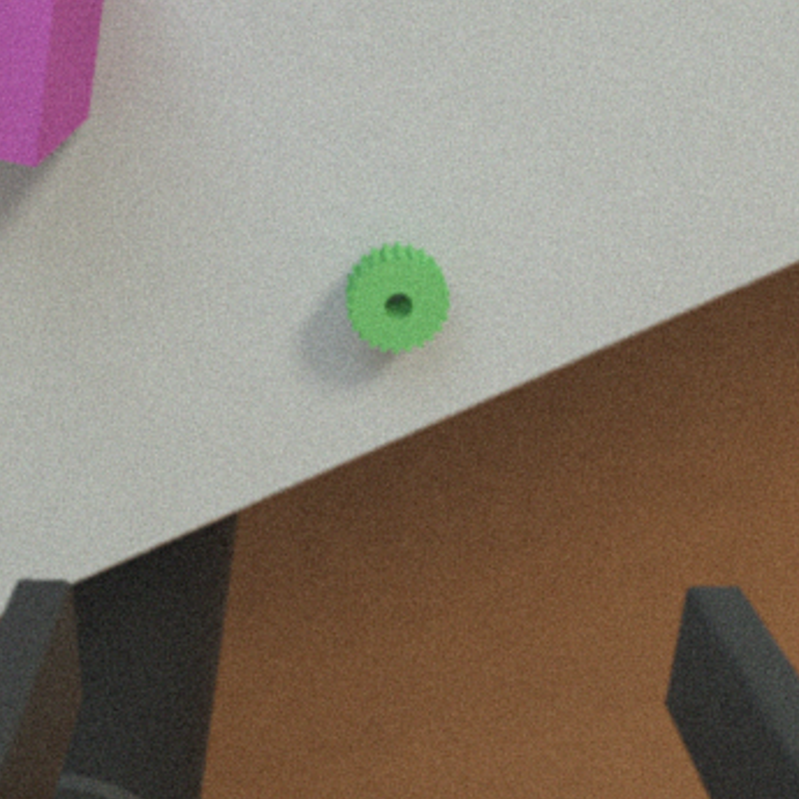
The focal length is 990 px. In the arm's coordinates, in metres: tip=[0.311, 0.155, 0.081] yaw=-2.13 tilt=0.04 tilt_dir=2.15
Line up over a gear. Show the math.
Gear: at (404, 313)
Spot straight below the gripper: (346, 244)
Offset right in the image ≈ 0.016 m
Offset up in the image ≈ -0.016 m
Image right, in the arm's axes = (cos(yaw), sin(yaw)) = (cos(-2.13), sin(-2.13)) = (-0.531, -0.848)
Image up, in the arm's axes = (-sin(yaw), cos(yaw)) = (0.848, -0.531)
Move = offset right × image right + offset up × image up = 0.016 × (-0.531, -0.848) + (-0.016) × (0.848, -0.531) = (-0.022, -0.005) m
Goal = tip + move = (0.311, 0.155) + (-0.022, -0.005) = (0.289, 0.150) m
Length of the move = √((-0.022)² + (-0.005)²) = 0.023 m
Lined up already (within 0.02 m)? 0.023 ≥ 0.02, so no
